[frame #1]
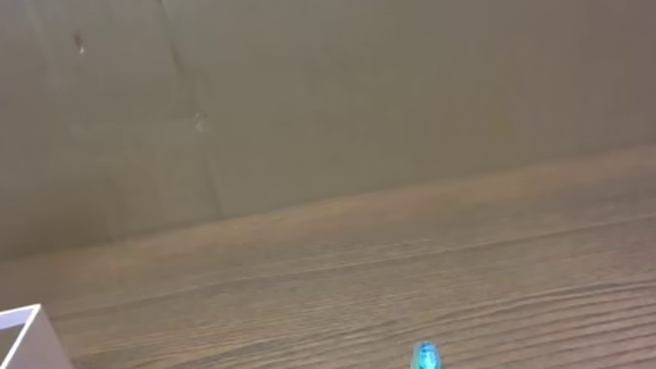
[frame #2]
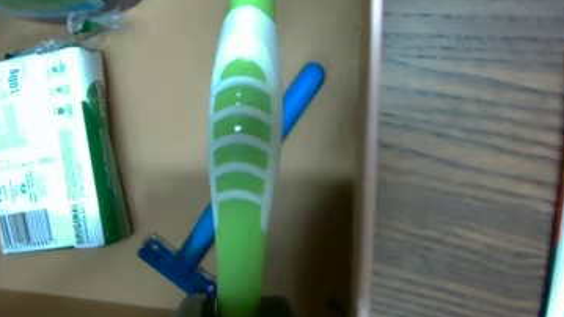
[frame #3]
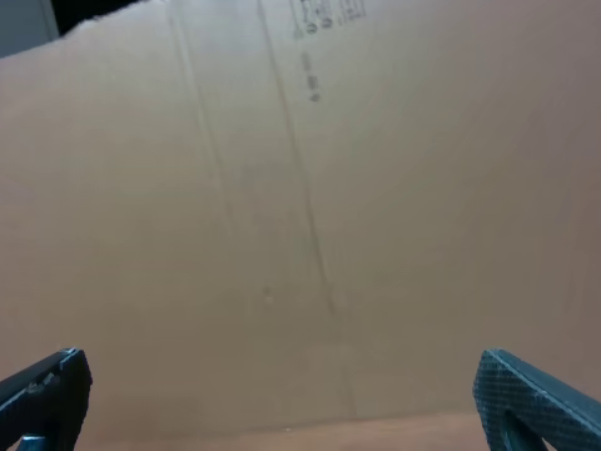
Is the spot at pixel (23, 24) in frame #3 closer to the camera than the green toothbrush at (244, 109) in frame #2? No
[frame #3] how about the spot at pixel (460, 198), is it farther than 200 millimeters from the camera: Yes
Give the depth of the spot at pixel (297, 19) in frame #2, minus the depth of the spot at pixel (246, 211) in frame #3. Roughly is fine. -456 millimeters
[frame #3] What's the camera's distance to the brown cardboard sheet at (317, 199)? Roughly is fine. 656 millimeters
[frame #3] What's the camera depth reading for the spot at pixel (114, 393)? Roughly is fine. 763 millimeters
